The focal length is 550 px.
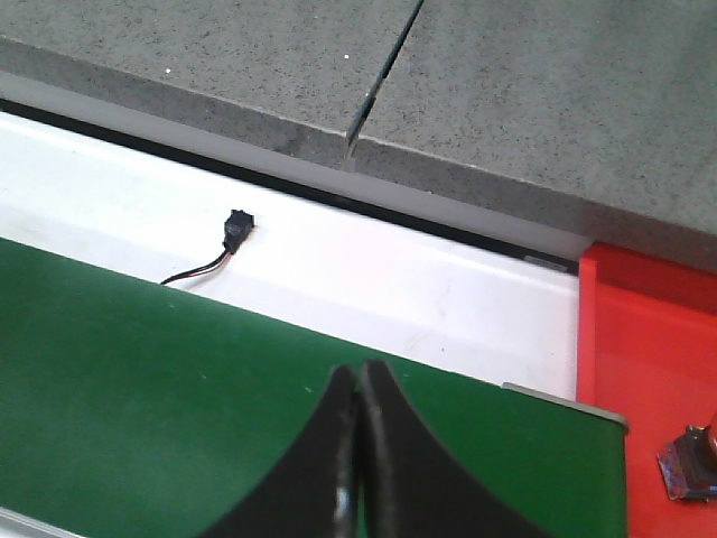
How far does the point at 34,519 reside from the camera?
0.894 feet

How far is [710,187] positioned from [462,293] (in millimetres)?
217

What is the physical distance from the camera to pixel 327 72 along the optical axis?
1.658 ft

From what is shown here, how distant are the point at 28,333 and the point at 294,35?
0.359 meters

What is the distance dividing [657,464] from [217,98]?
43.8 centimetres

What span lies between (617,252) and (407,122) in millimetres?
208

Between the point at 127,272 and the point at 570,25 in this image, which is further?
the point at 570,25

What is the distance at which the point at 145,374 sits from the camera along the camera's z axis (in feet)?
1.069

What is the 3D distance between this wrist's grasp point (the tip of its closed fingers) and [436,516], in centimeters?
5.4

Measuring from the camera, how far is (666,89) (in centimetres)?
54.5

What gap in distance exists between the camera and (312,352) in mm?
345

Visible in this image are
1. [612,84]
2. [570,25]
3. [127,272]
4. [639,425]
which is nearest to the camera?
[639,425]

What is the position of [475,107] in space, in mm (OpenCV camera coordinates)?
(108, -133, 494)

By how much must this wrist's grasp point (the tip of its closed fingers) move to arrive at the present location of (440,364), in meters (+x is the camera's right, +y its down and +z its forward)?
(0.064, 0.052, 0.311)

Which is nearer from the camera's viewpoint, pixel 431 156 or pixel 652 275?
pixel 431 156

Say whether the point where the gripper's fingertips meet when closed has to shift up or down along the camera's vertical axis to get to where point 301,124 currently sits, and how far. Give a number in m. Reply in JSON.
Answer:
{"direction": "up", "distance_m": 0.140}

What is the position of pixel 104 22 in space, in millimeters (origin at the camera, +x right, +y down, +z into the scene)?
(-233, -217, 518)

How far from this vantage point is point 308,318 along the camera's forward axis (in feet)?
1.454

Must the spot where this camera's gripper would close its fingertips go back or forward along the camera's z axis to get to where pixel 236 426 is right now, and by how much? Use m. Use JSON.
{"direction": "forward", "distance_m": 0.196}

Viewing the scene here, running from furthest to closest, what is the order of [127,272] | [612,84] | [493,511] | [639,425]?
[612,84] > [127,272] > [639,425] > [493,511]

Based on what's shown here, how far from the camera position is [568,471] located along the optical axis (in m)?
0.316

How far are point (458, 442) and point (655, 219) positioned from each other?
0.240 meters

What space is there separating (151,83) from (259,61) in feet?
0.317

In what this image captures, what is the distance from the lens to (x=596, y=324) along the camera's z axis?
469 mm

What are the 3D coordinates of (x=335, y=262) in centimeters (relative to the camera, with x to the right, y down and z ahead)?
(-1.7, 0.6, 48.3)

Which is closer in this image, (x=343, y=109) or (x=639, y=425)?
(x=639, y=425)

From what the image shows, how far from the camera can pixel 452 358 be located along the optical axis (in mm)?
432
